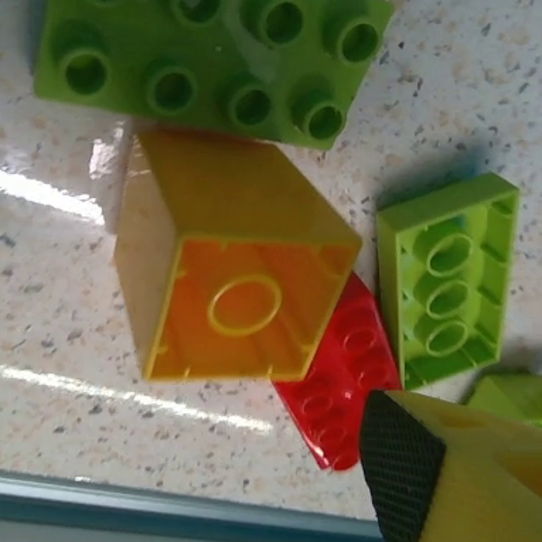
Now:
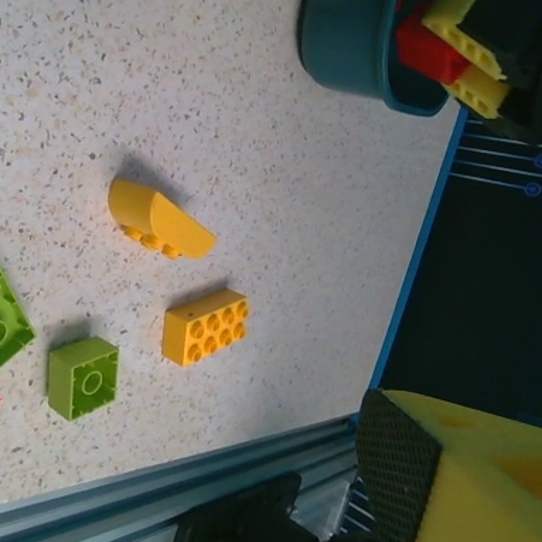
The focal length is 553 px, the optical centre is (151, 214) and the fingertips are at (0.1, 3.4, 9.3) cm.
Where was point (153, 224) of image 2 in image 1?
out of view
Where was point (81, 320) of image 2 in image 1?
out of view
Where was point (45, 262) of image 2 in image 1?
out of view
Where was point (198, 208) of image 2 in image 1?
out of view
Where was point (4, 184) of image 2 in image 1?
out of view
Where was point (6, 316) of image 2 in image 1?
[467, 315]
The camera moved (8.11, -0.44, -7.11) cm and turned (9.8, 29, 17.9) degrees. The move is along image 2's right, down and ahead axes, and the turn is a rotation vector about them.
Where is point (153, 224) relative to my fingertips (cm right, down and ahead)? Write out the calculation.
Same point in image 1: out of view, so can't triangulate
Estimated depth ≈ 27.2 cm
Right of the camera = (x - centre x) · depth / focal length = (153 - 151) · 27.2 / 553 = 0.1 cm
Down from the camera = (y - centre y) · depth / focal length = (224 - 214) · 27.2 / 553 = 0.5 cm
Offset = (right, down, depth) - fingertips = (0.1, 0.5, 27.2) - (0.1, 3.4, 9.3) = (0.0, -2.9, 17.9) cm
Between the fingers? no
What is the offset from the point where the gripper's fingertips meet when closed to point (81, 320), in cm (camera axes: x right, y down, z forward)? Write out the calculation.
Same point in image 1: out of view, so can't triangulate
Estimated depth ≈ 29.8 cm
Right of the camera = (x - centre x) · depth / focal length = (81 - 151) · 29.8 / 553 = -3.8 cm
Down from the camera = (y - centre y) · depth / focal length = (320 - 214) · 29.8 / 553 = 5.7 cm
Offset = (right, down, depth) - fingertips = (-3.8, 5.7, 29.8) - (0.1, 3.4, 9.3) = (-3.9, 2.3, 20.5) cm
Between the fingers? no
